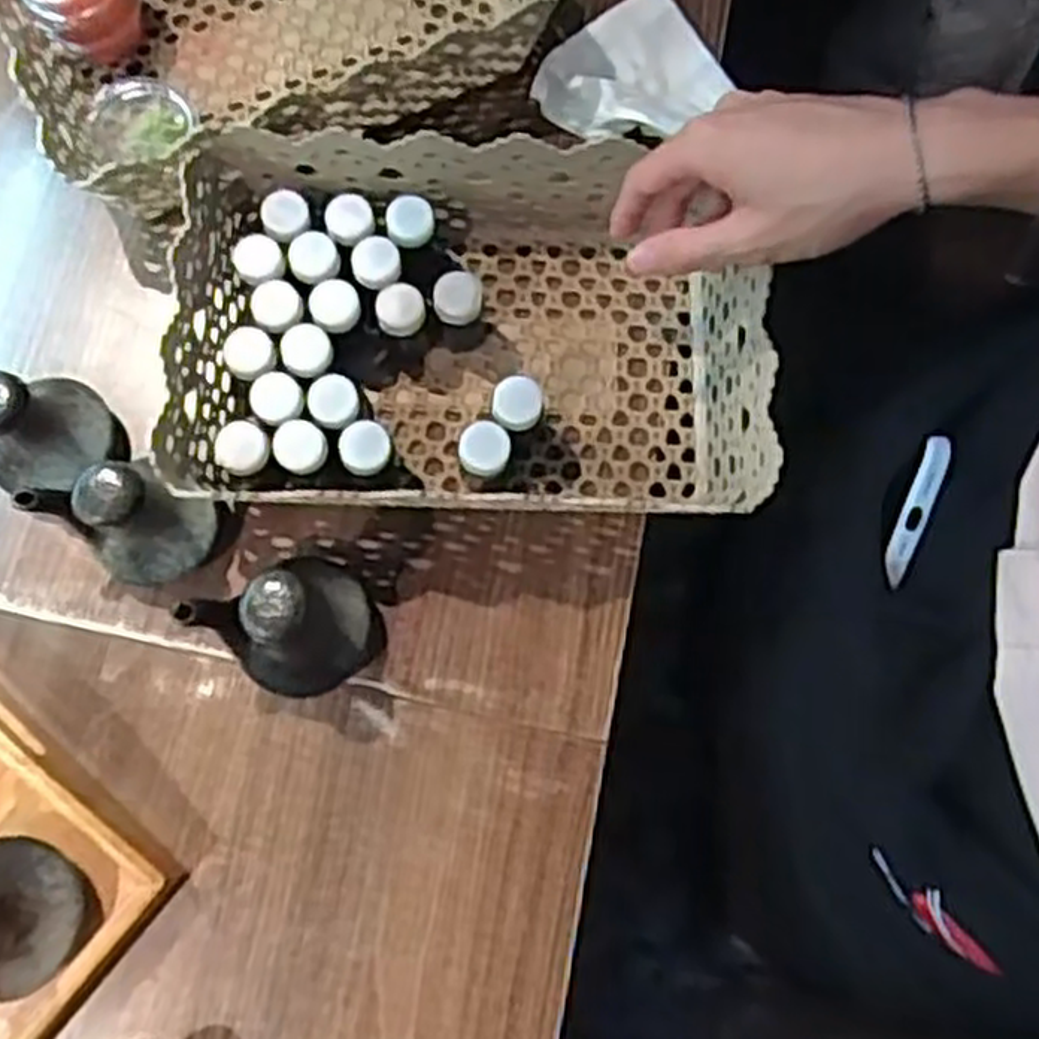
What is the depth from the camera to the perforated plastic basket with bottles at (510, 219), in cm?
58.0
